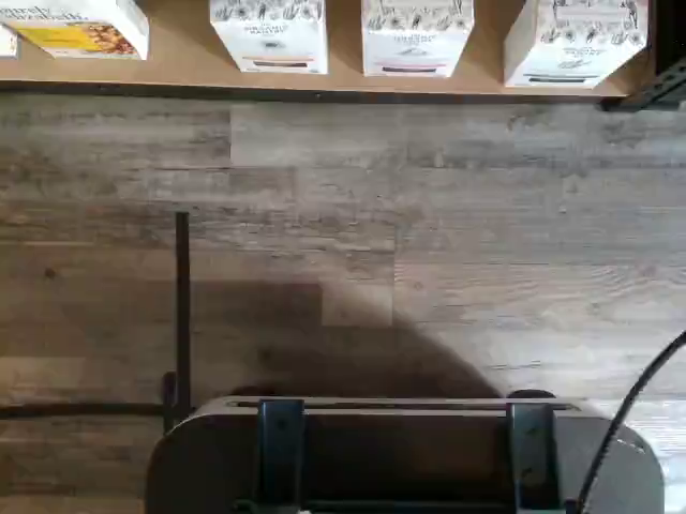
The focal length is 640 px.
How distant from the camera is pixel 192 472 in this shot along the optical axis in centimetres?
63.1

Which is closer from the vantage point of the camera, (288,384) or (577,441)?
(577,441)

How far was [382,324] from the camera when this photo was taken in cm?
96.0

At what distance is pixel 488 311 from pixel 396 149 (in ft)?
0.907

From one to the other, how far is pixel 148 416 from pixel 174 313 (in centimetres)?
15.8

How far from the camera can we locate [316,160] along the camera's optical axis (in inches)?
37.98

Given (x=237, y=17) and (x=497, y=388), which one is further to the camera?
(x=497, y=388)

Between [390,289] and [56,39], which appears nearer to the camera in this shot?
[56,39]

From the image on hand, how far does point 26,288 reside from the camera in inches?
38.36

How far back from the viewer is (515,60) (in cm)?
81.4

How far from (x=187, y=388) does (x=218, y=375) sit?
5.0cm

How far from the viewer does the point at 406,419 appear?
24.47 inches

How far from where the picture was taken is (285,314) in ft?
3.164

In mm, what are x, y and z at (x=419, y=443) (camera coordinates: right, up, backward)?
(65, -168, -622)

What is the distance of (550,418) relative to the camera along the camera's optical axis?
1.984ft

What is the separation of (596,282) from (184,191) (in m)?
0.624

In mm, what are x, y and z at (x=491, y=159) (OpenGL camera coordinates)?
(206, 162, -958)

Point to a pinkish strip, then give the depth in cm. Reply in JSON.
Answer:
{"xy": [416, 36], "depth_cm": 72.2}
